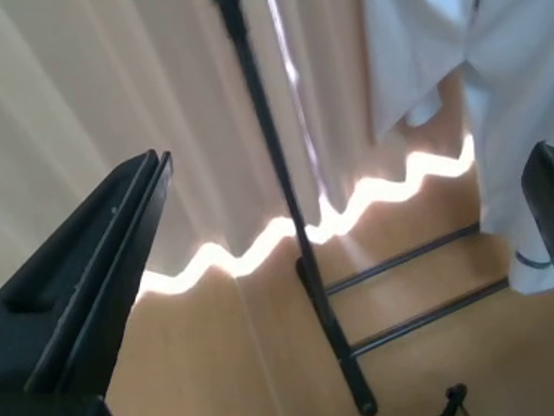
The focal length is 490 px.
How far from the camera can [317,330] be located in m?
1.121

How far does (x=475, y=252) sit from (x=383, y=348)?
0.324 m

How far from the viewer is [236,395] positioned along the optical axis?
1083mm

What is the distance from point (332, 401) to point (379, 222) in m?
0.460

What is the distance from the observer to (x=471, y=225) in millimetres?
1182

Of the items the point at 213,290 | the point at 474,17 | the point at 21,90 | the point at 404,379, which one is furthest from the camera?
the point at 213,290

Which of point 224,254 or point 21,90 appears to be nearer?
point 21,90

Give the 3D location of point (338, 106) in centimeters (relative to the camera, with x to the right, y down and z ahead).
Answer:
(13.1, -21.2, 99.5)

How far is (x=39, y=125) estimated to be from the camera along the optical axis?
84.3 centimetres

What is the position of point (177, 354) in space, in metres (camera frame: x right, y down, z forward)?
(-0.229, 0.342, 1.177)

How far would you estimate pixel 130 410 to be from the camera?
3.698ft

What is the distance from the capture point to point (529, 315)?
1.026 meters

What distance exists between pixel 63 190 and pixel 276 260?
1.754 feet

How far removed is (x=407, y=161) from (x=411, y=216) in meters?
0.147

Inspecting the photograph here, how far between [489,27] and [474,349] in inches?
28.03

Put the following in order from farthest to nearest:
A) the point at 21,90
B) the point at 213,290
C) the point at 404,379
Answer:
the point at 213,290
the point at 404,379
the point at 21,90

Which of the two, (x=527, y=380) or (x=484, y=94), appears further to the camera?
(x=527, y=380)

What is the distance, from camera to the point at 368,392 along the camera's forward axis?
999mm

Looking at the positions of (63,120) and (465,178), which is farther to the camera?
(465,178)

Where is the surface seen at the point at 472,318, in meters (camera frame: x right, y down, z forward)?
(0.434, 0.242, 1.052)

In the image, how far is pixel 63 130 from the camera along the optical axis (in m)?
0.860

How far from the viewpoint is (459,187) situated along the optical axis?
1.258m

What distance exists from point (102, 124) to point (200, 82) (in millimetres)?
189
